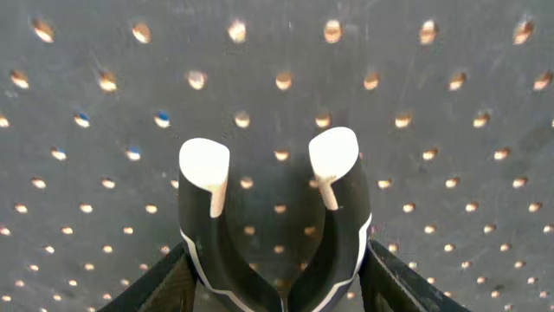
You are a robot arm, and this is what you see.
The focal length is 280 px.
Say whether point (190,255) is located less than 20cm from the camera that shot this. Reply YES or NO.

YES

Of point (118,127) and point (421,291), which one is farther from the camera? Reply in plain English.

It's point (118,127).

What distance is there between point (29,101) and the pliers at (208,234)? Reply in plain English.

roughly 7.8cm

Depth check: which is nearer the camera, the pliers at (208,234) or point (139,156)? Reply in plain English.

That's the pliers at (208,234).

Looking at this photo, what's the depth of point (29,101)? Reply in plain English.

9.4cm.

